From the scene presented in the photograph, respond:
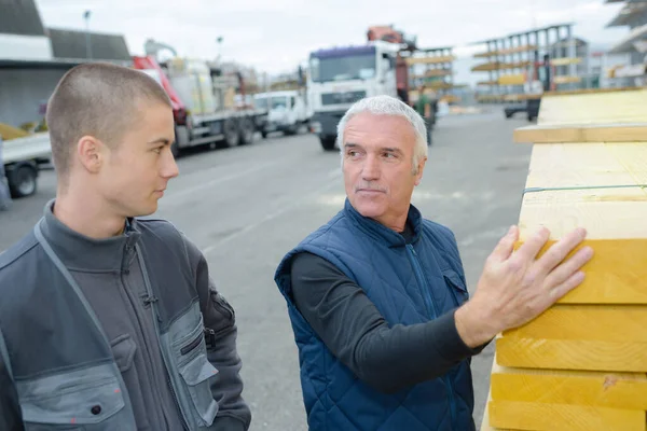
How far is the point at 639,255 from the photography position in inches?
44.9

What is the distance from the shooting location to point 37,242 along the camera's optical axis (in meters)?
1.56

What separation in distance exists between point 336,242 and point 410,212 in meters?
0.39

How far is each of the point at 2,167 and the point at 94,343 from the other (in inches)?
466

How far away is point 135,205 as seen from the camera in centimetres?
165

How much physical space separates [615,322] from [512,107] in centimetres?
2766

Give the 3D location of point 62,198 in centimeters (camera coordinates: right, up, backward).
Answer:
(-68, 4, -164)

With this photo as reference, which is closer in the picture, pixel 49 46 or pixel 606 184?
pixel 606 184

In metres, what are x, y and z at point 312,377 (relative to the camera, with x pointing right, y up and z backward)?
(-0.03, -0.46, -1.81)

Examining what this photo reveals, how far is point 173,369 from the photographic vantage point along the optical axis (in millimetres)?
1706

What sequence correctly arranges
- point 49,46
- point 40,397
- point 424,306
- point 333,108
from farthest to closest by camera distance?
point 49,46, point 333,108, point 424,306, point 40,397

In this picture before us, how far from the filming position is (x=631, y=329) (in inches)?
47.3

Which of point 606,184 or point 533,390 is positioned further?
point 606,184

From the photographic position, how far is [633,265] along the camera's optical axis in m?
1.15

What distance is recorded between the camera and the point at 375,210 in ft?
6.08

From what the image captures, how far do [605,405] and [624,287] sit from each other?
279 millimetres

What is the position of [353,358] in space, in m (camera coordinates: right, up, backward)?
(0.07, -0.34, -1.50)

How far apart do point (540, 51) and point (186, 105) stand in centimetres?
2731

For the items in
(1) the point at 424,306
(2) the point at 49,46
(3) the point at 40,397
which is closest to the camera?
(3) the point at 40,397

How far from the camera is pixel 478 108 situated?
39.7 m

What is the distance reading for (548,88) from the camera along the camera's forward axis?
2556 centimetres

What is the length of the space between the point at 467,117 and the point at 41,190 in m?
23.2

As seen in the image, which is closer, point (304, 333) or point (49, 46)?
point (304, 333)
